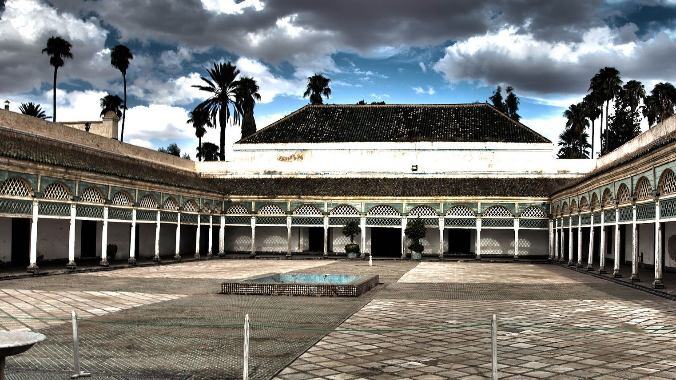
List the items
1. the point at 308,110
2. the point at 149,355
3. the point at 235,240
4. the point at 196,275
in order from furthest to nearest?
the point at 308,110 → the point at 235,240 → the point at 196,275 → the point at 149,355

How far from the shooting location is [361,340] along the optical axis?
9.01 metres

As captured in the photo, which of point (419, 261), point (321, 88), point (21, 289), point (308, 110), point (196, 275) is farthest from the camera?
point (321, 88)

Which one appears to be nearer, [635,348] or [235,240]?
[635,348]

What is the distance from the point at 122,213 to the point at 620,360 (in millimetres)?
20845

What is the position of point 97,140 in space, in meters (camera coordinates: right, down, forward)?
(-10.60, -2.17, 28.22)

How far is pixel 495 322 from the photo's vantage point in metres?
6.67

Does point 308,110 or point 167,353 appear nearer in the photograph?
point 167,353

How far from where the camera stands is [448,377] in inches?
271

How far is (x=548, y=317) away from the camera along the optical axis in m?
11.4

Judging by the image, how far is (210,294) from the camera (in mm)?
15122

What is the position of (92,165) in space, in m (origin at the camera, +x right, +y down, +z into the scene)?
(-9.38, -0.95, 24.50)

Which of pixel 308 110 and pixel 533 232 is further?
pixel 308 110

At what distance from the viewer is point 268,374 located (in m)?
7.02

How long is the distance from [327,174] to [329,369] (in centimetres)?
3166

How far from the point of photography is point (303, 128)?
1640 inches

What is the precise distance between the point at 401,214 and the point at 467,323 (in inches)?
914

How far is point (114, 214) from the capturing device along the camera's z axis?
24.3 m

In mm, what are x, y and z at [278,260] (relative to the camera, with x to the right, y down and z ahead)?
(-2951, 3528, 31896)

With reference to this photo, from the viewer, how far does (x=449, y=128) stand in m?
40.2

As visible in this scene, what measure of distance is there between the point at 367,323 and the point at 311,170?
2893 centimetres

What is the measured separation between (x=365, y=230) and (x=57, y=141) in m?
16.3

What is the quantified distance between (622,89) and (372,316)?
42.0 m
